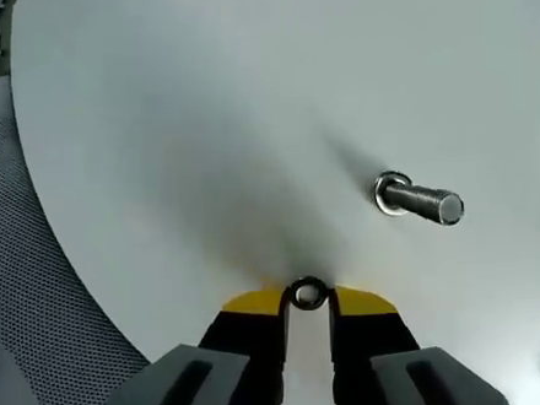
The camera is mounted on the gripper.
what is distance of pixel (x=479, y=340) to the camera
A rough figure will do. Reply in plain English.
0.12 m or so.
If I'm looking through this camera, how far away is pixel (x=501, y=306)? A rough figure will do. Reply in plain English.
That's 0.11 m.
Depth check: which is nearer the camera, pixel (x=419, y=194) or pixel (x=463, y=11)? Reply in plain English.
Pixel (x=419, y=194) is nearer.
distance pixel (x=492, y=280) and pixel (x=463, y=11)
A rough figure will do. Reply in plain English.
About 0.17 m apart.
How far is it from pixel (x=204, y=217) over to pixel (x=362, y=262)? A rough figure will do. Reply in plain English.
About 0.08 m, straight-line.
Find the depth of pixel (x=204, y=217). A rough figure will do. Reply in plain English.
Its depth is about 0.13 m.
Estimate the distance between the camera and pixel (x=362, y=262). A rough figure will do. Reply in plain English.
The depth is 0.12 m.
